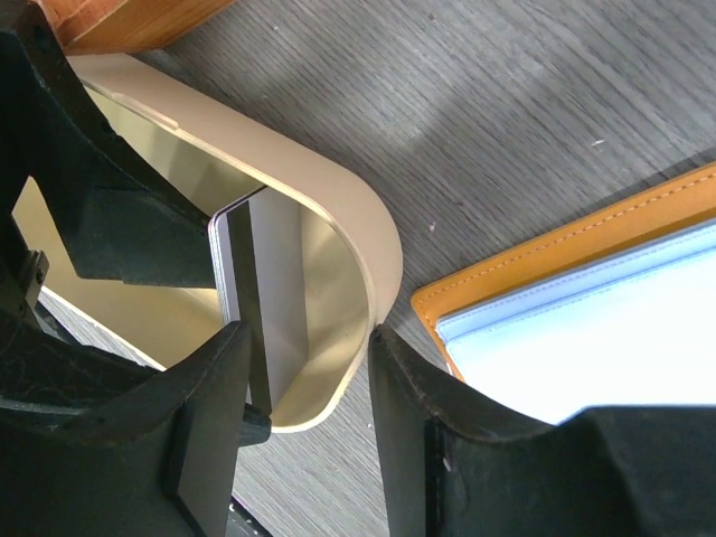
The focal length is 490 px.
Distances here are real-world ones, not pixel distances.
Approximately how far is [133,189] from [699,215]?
0.545ft

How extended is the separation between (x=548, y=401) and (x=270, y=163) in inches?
4.93

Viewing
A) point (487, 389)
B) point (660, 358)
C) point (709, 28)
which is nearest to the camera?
point (709, 28)

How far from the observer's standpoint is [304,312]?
0.187m

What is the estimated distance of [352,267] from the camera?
0.590ft

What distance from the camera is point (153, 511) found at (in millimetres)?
60

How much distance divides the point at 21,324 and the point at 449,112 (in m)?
0.132

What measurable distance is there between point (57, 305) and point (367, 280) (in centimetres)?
22.7

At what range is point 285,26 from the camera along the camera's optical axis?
0.162 m

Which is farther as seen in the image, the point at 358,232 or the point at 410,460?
the point at 358,232

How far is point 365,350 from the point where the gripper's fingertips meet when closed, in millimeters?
21

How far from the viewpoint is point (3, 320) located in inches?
3.68

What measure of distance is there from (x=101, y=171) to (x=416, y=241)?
0.356ft

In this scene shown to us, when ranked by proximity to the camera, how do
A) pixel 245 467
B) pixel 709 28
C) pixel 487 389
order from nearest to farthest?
pixel 709 28
pixel 487 389
pixel 245 467

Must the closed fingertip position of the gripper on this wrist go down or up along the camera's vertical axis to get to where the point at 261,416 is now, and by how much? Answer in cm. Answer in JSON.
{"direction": "down", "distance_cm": 2.6}

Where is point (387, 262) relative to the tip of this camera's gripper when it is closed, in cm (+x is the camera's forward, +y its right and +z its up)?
(1.0, 2.6, 2.2)

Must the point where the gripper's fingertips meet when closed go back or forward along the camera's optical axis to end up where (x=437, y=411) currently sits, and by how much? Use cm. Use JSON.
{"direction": "back", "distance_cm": 6.8}

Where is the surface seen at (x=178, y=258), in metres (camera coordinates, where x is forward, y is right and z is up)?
(0.175, -0.067, 0.004)

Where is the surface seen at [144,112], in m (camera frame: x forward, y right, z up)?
(0.145, -0.066, 0.049)

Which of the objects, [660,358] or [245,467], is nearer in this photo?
[660,358]

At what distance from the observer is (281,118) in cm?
17.6

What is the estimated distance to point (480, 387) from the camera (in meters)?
0.183

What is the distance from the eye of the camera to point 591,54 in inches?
5.43

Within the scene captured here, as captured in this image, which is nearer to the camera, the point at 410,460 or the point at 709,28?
the point at 410,460

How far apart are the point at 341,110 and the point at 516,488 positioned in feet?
0.467

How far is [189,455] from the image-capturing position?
7.7 centimetres

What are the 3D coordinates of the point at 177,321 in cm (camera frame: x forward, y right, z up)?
(20.8, -8.0, -2.4)
